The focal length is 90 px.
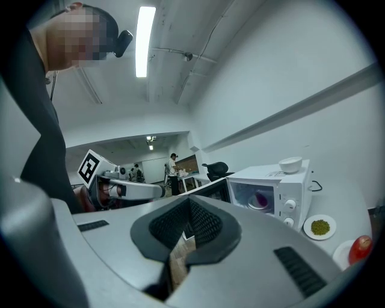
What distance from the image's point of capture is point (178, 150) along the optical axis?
4.756m

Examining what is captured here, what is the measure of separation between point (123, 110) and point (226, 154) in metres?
3.081

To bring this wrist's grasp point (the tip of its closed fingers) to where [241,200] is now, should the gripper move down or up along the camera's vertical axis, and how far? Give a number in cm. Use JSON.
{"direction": "down", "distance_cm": 29.0}

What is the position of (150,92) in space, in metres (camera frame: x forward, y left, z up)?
(2.196, 1.174, 1.712)

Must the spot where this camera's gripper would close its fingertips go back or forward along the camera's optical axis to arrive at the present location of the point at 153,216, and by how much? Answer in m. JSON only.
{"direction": "back", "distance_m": 0.049}

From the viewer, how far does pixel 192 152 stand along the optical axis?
3411 mm

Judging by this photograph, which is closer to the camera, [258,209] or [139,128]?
[258,209]

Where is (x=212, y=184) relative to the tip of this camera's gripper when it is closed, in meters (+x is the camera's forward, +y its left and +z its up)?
(0.394, -0.131, -0.133)

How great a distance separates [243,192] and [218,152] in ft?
5.713

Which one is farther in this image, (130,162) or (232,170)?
(130,162)

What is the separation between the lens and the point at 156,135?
2608 mm

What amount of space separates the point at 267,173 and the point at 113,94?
3547 millimetres

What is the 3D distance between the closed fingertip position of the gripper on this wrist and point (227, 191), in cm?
54.1

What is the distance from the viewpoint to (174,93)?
269.9 centimetres

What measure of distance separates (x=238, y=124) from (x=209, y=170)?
0.998m

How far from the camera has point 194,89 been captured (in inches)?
95.12

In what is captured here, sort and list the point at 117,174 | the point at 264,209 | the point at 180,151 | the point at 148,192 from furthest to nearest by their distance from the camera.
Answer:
1. the point at 180,151
2. the point at 264,209
3. the point at 117,174
4. the point at 148,192

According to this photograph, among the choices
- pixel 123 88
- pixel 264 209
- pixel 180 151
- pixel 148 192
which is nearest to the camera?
pixel 148 192

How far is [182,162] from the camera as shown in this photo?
4.683 m

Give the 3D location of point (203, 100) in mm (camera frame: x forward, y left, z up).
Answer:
(2257, -319, 1391)

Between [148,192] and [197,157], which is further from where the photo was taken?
[197,157]

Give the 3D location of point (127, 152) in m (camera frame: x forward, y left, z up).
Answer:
(4.864, 3.881, -0.056)

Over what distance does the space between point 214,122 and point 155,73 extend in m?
1.867

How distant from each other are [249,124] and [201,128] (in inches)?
59.47

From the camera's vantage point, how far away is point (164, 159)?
17.426ft

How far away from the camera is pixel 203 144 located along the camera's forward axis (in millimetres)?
2685

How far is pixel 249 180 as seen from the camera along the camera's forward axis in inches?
15.67
